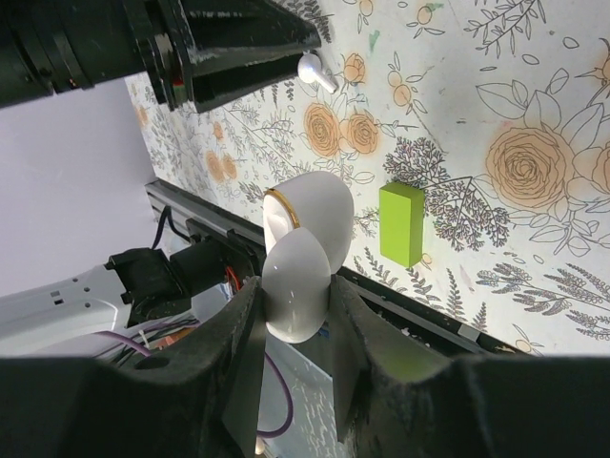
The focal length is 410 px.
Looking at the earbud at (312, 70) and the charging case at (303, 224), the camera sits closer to the charging case.
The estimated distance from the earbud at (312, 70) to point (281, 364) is 41.1 cm.
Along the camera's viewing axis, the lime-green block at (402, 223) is 25.3 cm out.
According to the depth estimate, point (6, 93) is 21.7 cm from the camera.
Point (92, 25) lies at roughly 21.4 cm from the camera.
